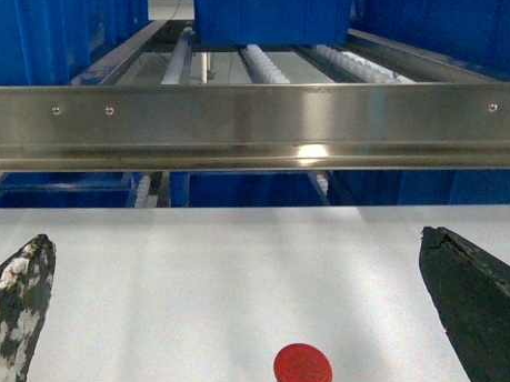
the red button lateral side relative to the gripper = right
the red button vertical displacement from TCP boresight, wrist camera (m) = down by 0.203
distance camera to the red button (m) = 0.290
